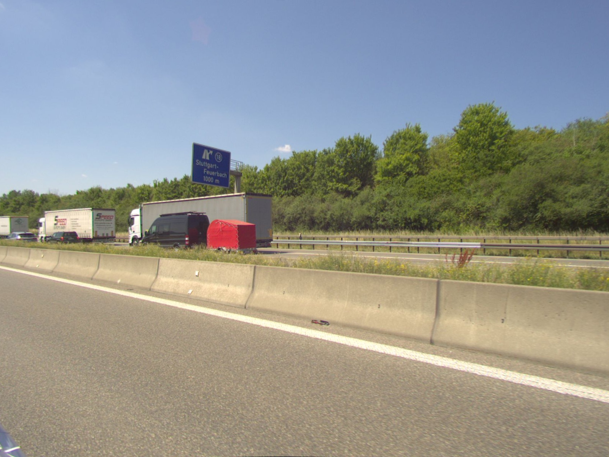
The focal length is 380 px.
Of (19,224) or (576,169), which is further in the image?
(19,224)

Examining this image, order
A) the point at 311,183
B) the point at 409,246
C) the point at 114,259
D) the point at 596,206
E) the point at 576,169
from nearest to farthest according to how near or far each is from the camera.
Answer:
the point at 114,259
the point at 409,246
the point at 596,206
the point at 576,169
the point at 311,183

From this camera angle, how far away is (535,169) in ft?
102

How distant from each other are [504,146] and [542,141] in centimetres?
391

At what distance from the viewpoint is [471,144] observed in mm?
40292

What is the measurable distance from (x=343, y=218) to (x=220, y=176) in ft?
44.0

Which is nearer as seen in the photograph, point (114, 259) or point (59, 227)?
point (114, 259)

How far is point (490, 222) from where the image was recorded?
32492mm

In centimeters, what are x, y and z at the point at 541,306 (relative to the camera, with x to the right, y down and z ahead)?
(264, 85, 441)

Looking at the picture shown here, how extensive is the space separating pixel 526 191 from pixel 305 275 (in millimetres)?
29513

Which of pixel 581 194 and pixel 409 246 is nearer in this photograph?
pixel 409 246

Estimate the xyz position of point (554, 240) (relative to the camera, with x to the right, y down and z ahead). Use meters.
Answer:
(15.84, 0.77, 25.14)

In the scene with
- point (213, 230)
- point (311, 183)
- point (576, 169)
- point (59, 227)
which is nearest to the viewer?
point (213, 230)

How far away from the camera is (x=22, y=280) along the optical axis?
454 inches

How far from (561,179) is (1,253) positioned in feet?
124

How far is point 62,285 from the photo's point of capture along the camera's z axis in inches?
418

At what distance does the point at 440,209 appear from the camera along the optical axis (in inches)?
1388

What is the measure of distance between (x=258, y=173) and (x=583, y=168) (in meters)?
41.4

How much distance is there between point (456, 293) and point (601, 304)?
1.42 m

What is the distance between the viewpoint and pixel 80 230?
4098cm

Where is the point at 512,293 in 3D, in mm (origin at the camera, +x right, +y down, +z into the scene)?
(2433, 733, 4606)

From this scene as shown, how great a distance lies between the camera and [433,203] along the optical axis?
3669 centimetres

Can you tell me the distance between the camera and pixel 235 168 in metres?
38.7
